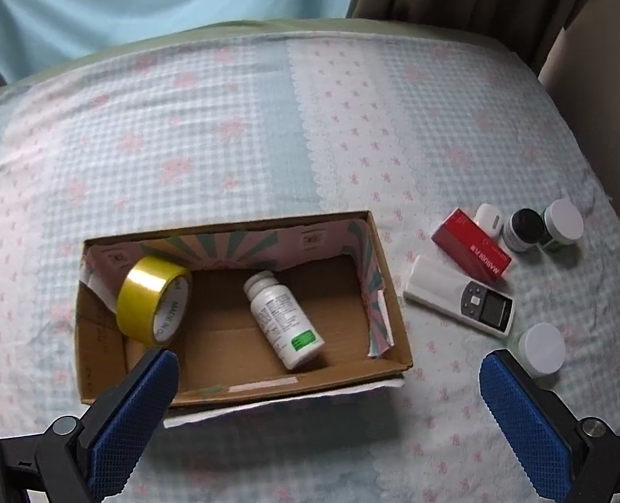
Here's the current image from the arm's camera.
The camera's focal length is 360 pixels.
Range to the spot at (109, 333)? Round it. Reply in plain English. The camera is 14 inches from the spot at (109, 333).
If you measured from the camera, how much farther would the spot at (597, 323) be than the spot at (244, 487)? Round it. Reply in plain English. I'd say 3 inches.
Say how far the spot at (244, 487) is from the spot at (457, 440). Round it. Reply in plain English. roughly 10 inches
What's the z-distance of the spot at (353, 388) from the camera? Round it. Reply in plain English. About 12 inches.
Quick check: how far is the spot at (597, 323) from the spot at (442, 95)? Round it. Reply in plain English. 19 inches or so.
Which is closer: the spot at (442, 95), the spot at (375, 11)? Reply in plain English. The closer one is the spot at (442, 95).
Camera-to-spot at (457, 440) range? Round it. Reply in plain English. 14 inches from the camera.
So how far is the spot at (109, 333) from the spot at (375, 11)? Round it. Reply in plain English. It comes to 35 inches.
